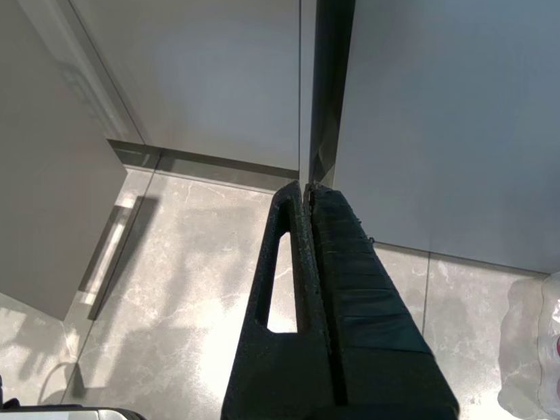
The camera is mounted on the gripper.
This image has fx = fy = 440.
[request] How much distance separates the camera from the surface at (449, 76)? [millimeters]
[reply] 457 mm
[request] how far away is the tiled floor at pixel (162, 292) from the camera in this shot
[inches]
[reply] 33.2 in
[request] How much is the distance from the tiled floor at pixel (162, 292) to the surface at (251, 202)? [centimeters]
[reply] 25.7 cm
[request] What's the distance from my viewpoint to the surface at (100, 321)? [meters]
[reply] 0.823 m
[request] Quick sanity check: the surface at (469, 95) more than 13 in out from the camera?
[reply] yep
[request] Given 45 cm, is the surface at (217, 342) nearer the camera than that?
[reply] nope
